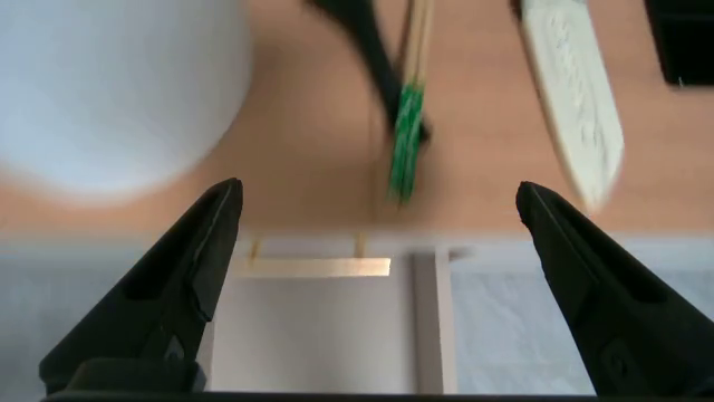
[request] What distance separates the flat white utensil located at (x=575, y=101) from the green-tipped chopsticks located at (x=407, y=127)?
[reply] 11.4 centimetres
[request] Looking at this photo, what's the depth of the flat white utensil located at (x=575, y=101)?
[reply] 23.6 centimetres
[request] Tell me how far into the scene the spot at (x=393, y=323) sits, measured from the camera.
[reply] 59.9 centimetres
